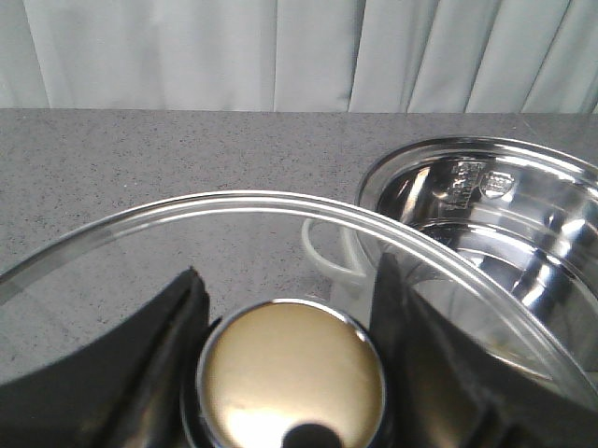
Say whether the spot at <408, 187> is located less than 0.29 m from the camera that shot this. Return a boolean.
false
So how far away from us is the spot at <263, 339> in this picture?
0.10 m
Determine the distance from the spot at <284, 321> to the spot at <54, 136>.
0.61 m
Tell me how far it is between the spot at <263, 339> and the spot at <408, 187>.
0.31 m
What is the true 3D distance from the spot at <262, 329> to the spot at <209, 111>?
0.63 m
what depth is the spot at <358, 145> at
0.64 m
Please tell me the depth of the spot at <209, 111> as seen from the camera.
0.70 m
